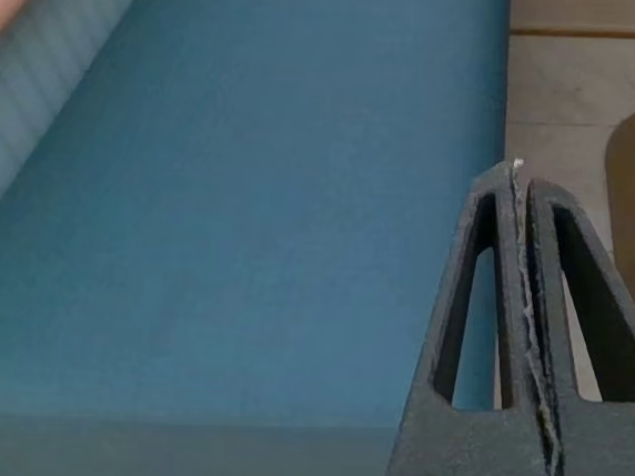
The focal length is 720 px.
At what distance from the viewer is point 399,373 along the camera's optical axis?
0.58m

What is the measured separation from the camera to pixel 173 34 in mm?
956

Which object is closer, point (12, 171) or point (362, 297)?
point (362, 297)

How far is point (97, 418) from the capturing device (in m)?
0.61

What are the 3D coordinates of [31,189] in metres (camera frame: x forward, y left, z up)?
(0.798, 0.283, 0.051)

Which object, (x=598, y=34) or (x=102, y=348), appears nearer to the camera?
(x=102, y=348)

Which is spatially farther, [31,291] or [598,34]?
[598,34]

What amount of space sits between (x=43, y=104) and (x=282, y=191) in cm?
31.5

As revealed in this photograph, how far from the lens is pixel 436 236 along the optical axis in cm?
66.6

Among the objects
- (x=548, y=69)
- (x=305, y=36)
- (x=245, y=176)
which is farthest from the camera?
(x=548, y=69)

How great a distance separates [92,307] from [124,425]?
11.9cm

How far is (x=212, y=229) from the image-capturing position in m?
0.72

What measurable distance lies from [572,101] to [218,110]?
90.8cm

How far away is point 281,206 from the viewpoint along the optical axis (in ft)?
2.37

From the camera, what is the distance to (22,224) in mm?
764

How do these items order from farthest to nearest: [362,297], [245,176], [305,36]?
[305,36], [245,176], [362,297]

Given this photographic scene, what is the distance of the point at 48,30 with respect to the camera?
2.879ft

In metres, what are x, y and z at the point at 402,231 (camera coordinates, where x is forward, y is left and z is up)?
(0.677, -0.081, 0.007)

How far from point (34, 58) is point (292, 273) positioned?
1.344ft

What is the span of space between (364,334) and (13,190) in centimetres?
41.3

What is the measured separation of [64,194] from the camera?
0.79 meters

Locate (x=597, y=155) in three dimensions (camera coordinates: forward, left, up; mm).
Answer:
(1347, -546, 161)

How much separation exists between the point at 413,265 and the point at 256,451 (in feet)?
0.67
